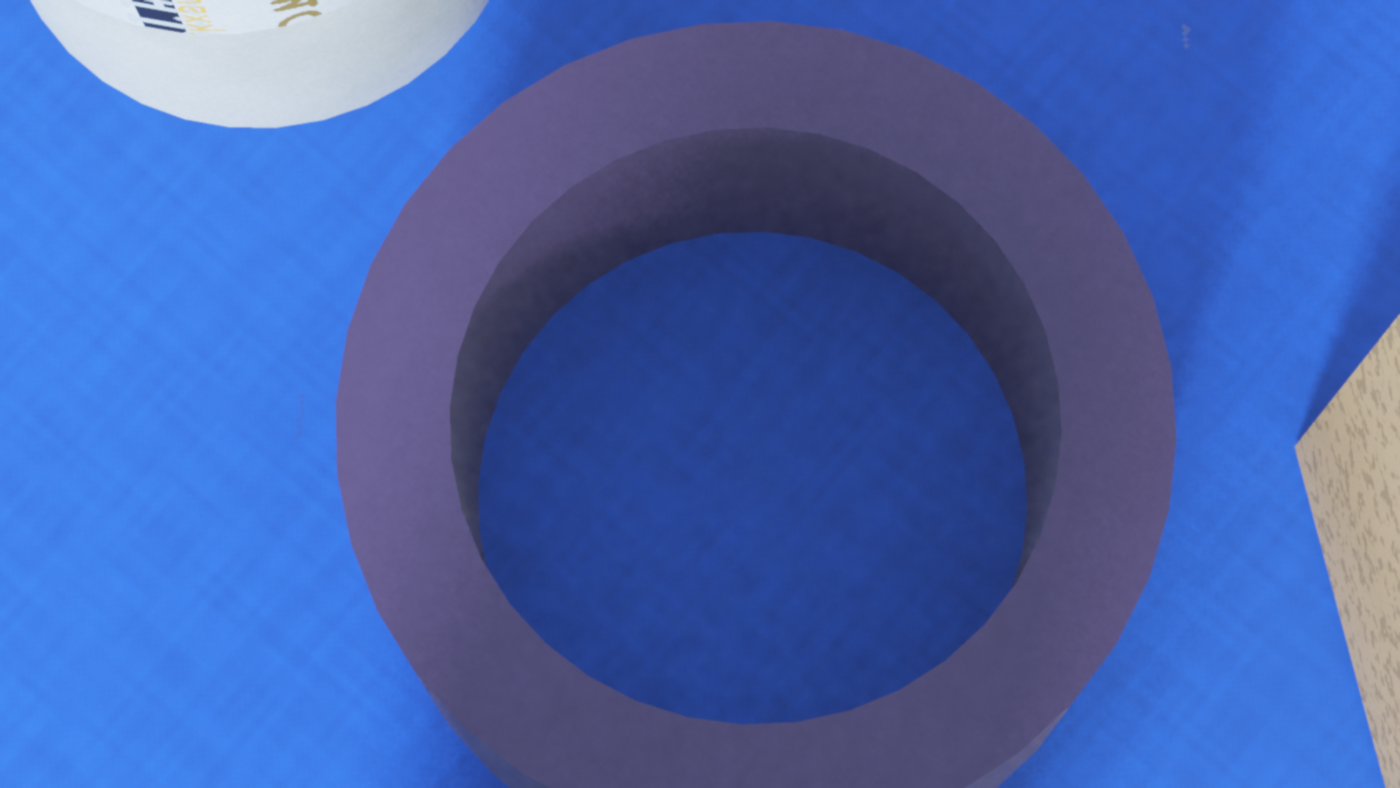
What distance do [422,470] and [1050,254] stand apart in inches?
3.27

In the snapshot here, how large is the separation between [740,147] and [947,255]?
3.3cm

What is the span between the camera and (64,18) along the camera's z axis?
1.463 feet

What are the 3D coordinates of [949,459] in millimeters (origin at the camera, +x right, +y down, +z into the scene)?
(35, 9, 456)

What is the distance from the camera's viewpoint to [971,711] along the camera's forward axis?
0.400m

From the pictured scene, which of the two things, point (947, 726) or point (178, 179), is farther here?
point (178, 179)

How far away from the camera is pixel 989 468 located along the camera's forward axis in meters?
0.456

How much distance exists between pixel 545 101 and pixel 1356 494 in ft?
0.381

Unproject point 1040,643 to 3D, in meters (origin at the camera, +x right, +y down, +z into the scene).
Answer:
(0.042, 0.030, 0.402)

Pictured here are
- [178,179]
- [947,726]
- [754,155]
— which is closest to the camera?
[947,726]

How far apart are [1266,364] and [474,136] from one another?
0.390 ft

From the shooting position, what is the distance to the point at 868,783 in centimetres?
39.8

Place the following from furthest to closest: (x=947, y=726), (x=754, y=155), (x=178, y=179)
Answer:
(x=178, y=179), (x=754, y=155), (x=947, y=726)

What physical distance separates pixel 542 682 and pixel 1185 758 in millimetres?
97

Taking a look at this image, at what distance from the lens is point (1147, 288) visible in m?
0.412

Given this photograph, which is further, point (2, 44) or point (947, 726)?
point (2, 44)

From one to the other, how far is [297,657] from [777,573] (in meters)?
0.067

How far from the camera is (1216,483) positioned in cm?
45.5

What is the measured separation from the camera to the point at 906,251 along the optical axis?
1.477ft

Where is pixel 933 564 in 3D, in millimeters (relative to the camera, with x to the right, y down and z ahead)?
(32, 23, 453)

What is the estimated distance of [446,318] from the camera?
0.412 metres

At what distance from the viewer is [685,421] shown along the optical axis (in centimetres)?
45.8

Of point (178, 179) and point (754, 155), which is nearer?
point (754, 155)
